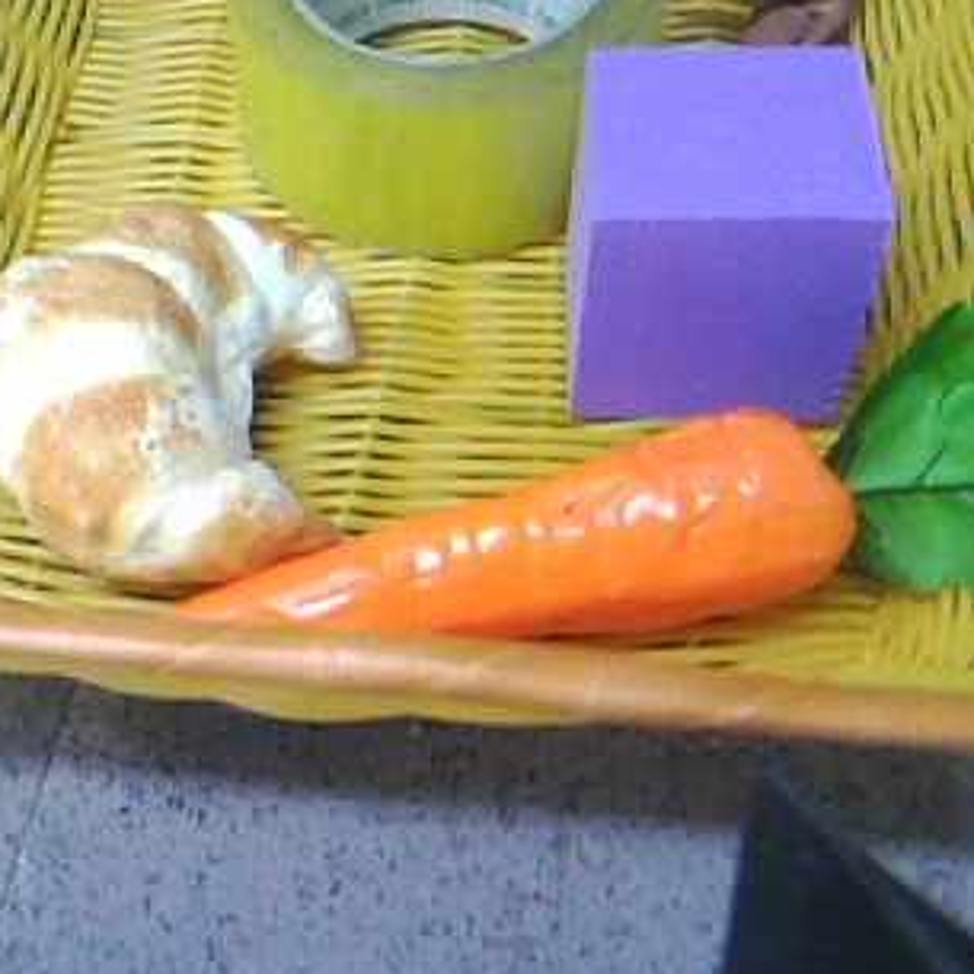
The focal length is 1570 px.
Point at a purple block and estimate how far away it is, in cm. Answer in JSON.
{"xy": [736, 209], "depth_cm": 31.9}
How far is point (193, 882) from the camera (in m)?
0.319
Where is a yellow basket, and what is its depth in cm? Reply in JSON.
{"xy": [4, 71], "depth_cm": 42.4}
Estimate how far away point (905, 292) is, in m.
0.373
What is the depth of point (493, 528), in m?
0.307
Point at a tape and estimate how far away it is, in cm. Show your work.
Location: (394, 151)
Edge pixels: (232, 11), (583, 61)
Span in pixels = sqrt((583 - 232)**2 + (61 - 11)**2) = 355 px
Actual span ~ 8.7 cm
Depth = focal length * actual span / span in pixels = 1570 * 8.7 / 355 = 38.5 cm
